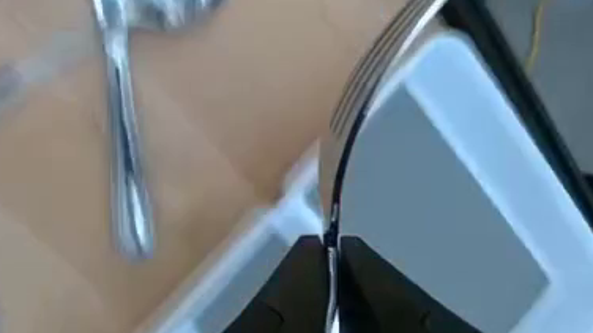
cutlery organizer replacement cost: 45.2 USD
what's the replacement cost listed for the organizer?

45.2 USD

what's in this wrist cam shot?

A black gripper holds a fork over a white tray with grey compartments, with more shiny metal cutlery lying on a tan surface to the left.

Compute the depth of point column 207, row 228 in camera coordinates. I need it in inches. Just the number.

10.8

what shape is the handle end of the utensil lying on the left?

It's rounded.

i need the depth for point column 27, row 81
I need it in inches. Just the number.

9.1

How far back from the lens is the point at column 115, row 68? I need it in inches. Just the number.

9.6

